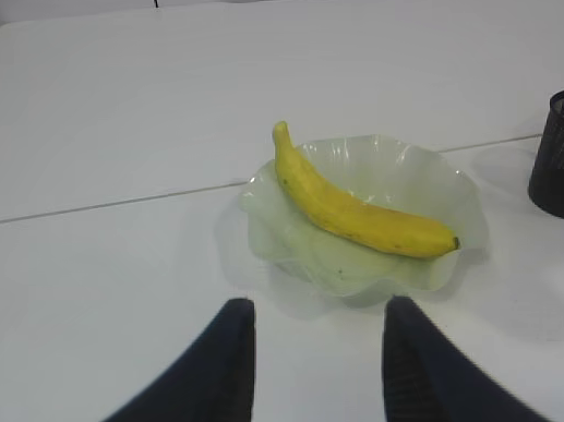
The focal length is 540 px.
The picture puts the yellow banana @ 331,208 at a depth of 51.0 cm.
